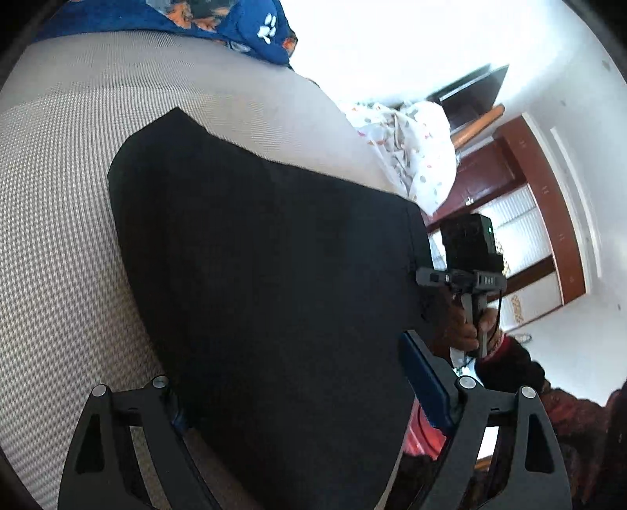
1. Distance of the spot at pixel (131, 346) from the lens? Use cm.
8.2 centimeters
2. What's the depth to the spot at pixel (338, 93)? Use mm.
754 millimeters
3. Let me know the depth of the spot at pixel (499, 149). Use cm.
291.3 centimeters
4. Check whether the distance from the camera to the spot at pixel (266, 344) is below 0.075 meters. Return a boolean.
false
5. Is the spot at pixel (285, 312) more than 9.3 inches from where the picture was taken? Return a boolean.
false
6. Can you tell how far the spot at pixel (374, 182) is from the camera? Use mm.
465 millimeters
